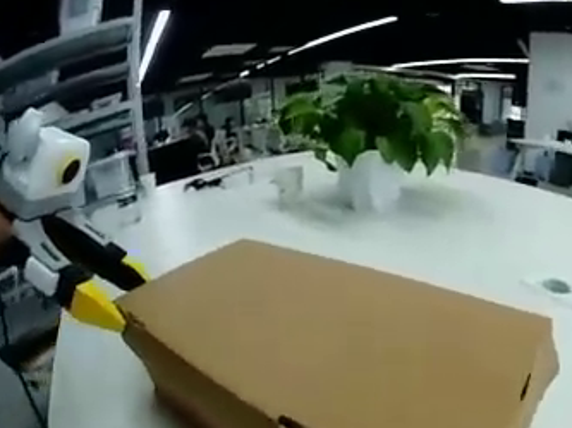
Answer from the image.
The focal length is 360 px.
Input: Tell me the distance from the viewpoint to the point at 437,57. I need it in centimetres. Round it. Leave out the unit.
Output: 567
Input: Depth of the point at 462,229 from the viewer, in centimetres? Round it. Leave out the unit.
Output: 59
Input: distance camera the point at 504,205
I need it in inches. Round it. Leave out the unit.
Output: 29
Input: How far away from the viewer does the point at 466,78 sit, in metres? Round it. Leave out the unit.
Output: 5.56
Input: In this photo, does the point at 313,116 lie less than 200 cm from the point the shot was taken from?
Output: Yes.
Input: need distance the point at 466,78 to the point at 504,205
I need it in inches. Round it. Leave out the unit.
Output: 234
